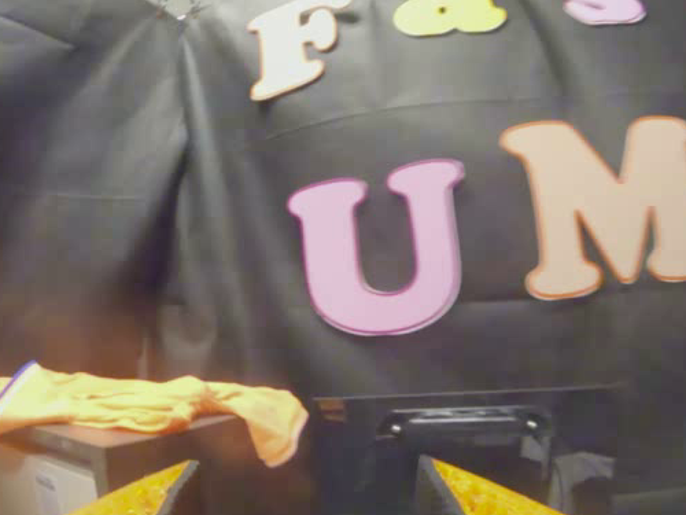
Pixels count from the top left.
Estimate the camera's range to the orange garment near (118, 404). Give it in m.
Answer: In this image, the depth of the orange garment near (118, 404) is roughly 0.296 meters.
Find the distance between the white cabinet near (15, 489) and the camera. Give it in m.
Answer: Along the camera's viewing axis, the white cabinet near (15, 489) is 0.224 meters out.
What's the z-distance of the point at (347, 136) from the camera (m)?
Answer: The image puts the point at (347, 136) at a depth of 0.748 meters.
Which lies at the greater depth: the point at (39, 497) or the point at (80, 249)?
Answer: From the camera's viewpoint, the farther of the point at (39, 497) and the point at (80, 249) is the point at (80, 249).
